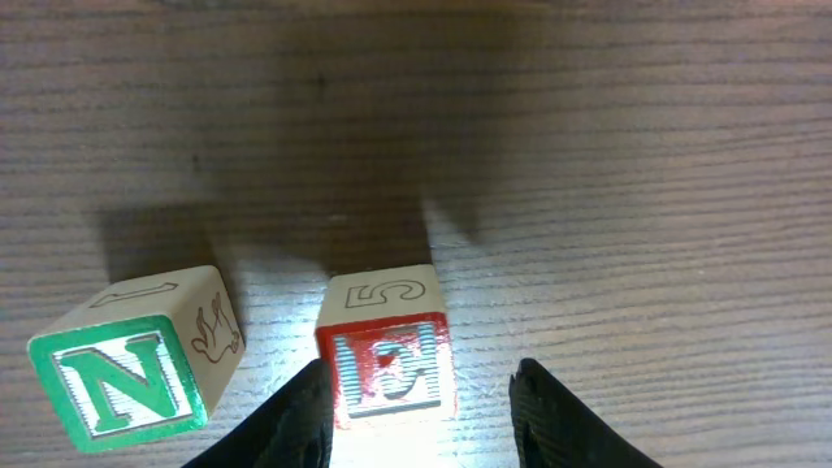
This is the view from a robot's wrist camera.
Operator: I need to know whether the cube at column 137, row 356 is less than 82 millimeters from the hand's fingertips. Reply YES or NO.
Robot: YES
